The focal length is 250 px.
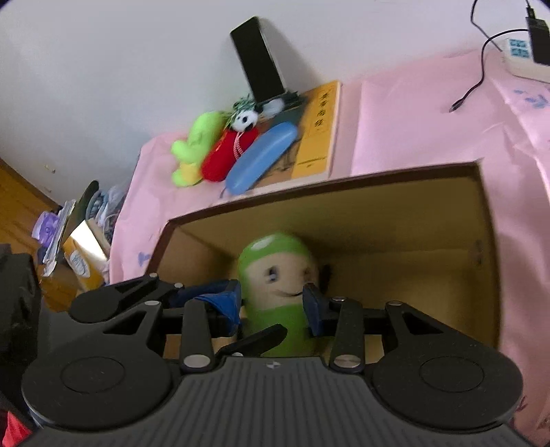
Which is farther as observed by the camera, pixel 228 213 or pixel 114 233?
pixel 114 233

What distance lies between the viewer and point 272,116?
487mm

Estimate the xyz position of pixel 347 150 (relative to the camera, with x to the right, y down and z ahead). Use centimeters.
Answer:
(10.2, -10.3, 33.8)

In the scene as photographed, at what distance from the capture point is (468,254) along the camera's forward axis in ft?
0.569

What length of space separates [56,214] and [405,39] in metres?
1.423

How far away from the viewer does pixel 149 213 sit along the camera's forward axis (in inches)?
24.39

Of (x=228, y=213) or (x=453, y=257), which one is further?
(x=228, y=213)

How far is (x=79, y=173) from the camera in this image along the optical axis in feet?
3.578

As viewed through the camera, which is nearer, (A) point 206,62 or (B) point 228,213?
(B) point 228,213

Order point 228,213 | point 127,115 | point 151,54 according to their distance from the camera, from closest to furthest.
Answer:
point 228,213
point 151,54
point 127,115

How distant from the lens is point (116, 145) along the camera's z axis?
81.1 centimetres

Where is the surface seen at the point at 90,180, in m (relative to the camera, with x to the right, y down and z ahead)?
(-1.013, -0.244, 1.126)

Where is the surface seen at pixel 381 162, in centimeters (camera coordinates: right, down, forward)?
(13.3, -7.7, 29.3)

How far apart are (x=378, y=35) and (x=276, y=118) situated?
0.262 m

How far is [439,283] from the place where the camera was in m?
0.184

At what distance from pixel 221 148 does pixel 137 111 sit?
0.384 m

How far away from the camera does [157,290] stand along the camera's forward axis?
181mm

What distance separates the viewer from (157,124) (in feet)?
2.206

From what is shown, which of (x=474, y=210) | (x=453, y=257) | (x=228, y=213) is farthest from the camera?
(x=228, y=213)

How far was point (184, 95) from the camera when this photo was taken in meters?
0.559

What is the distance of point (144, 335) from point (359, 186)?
14.8cm

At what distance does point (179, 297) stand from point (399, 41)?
501 millimetres

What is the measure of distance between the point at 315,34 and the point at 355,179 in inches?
14.75
